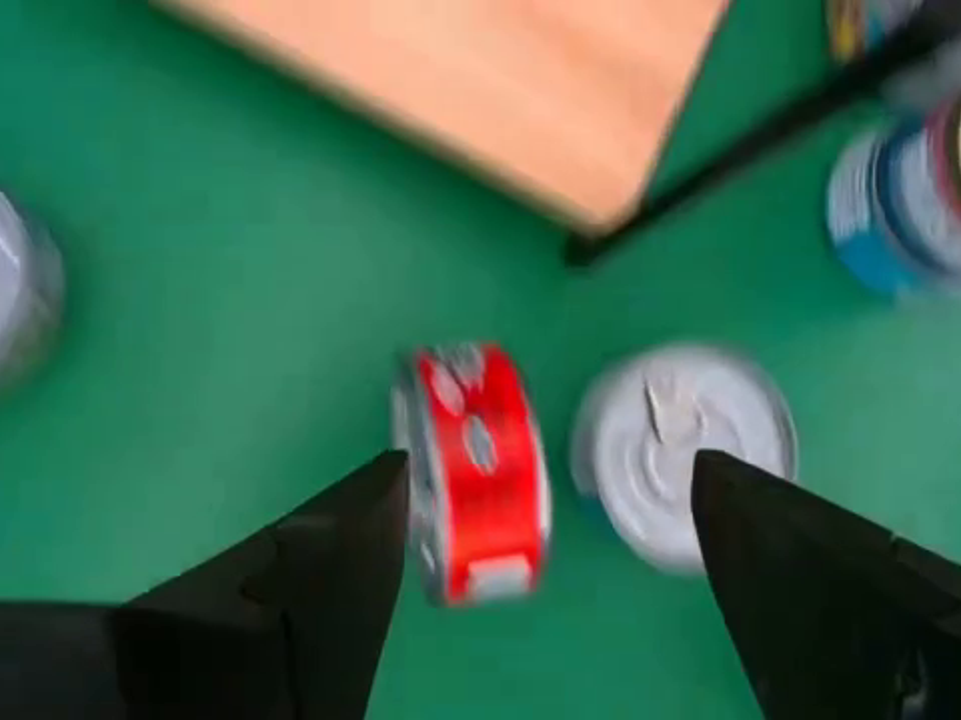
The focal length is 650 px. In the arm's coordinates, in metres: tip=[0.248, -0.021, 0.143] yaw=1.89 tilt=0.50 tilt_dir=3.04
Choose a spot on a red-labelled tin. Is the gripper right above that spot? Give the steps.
Red-labelled tin: pixel (465, 431)
Spot straight below the gripper: (454, 462)
Gap right in the picture ≈ 0.004 m
Gap up in the picture ≈ 0.008 m
Picture right, in the arm's axes = (cos(yaw), sin(yaw)) = (cos(1.89), sin(1.89)) = (-0.314, 0.949)
Picture up, in the arm's axes = (-sin(yaw), cos(yaw)) = (-0.949, -0.314)
Move = gap right · picture right + gap up · picture up = 0.004 · (-0.314, 0.949) + 0.008 · (-0.949, -0.314) = (-0.009, 0.001) m
New position = tip + move = (0.248, -0.021) + (-0.009, 0.001) = (0.239, -0.020) m
Length of the move = √((-0.009)² + 0.001²) = 0.009 m
Lined up (within 0.02 m)? 0.009 < 0.02, so yes
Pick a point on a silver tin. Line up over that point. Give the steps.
Silver tin: pixel (683, 401)
Spot straight below the gripper: (454, 462)
Gap right in the picture ≈ 0.104 m
Gap up in the picture ≈ 0.021 m
Picture right, in the arm's axes = (cos(yaw), sin(yaw)) = (cos(1.89), sin(1.89)) = (-0.314, 0.949)
Picture up, in the arm's axes = (-sin(yaw), cos(yaw)) = (-0.949, -0.314)
Move = gap right · picture right + gap up · picture up = 0.104 · (-0.314, 0.949) + 0.021 · (-0.949, -0.314) = (-0.053, 0.092) m
New position = tip + move = (0.248, -0.021) + (-0.053, 0.092) = (0.195, 0.071) m
Length of the move = √((-0.053)² + 0.092²) = 0.106 m
Lined up already (within 0.02 m)? 0.106 ≥ 0.02, so no
